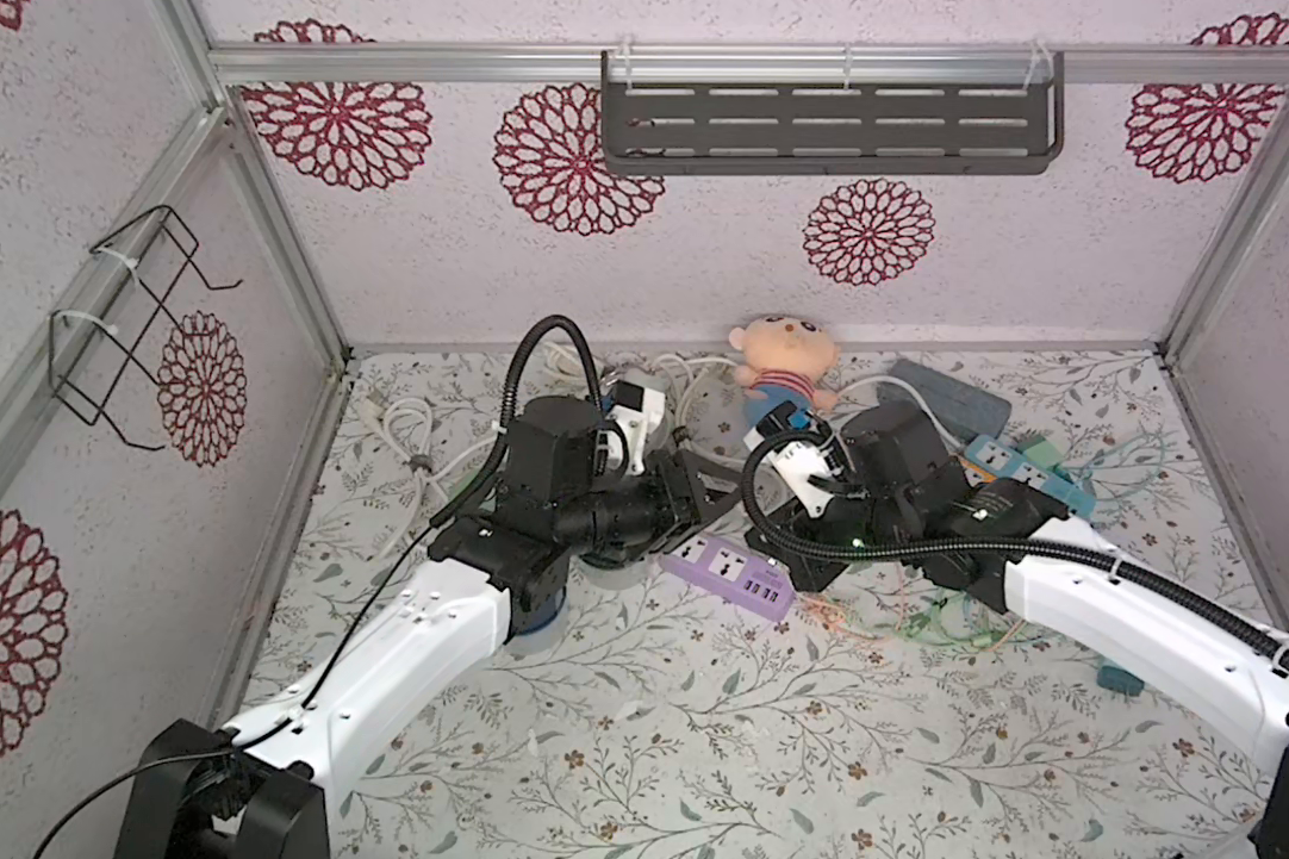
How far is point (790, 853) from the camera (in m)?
0.82
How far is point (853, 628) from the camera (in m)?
0.97
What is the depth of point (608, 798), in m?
0.86
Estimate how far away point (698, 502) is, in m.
0.71
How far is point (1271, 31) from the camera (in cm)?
94.2
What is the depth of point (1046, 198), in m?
1.11
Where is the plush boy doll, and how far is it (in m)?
(792, 352), 1.126 m
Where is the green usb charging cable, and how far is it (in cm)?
(920, 629), 96.5 cm
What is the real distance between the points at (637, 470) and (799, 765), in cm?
36.3
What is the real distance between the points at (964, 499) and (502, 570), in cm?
33.0
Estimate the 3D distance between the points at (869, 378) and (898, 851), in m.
0.58
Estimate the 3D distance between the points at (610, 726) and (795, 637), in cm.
21.8
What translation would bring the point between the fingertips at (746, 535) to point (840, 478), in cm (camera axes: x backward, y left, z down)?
9.1, -7.3, -5.6
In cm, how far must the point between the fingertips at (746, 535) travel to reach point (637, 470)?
13.5
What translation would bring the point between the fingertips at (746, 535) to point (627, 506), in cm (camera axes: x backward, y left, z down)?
10.5, 9.7, -3.5
